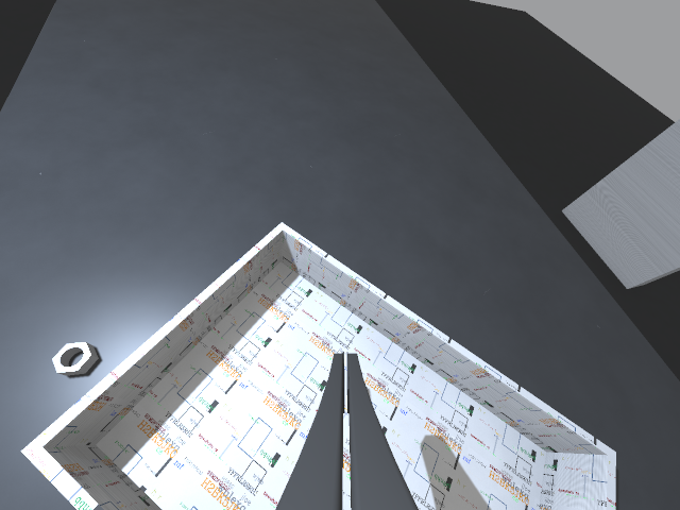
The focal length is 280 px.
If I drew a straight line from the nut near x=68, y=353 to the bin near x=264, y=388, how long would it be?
Best guess: 13.6 centimeters.
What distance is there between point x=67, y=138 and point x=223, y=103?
Approximately 17.9 centimeters.
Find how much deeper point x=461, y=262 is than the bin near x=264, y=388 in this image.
Something like 11.2 centimeters.
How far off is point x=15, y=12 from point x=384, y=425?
About 289.6 centimeters, straight-line.
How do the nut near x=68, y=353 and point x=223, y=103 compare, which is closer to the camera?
The nut near x=68, y=353.
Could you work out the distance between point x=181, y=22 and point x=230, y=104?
Looks like 24.2 centimeters.
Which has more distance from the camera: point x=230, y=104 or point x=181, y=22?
Point x=181, y=22 is deeper.
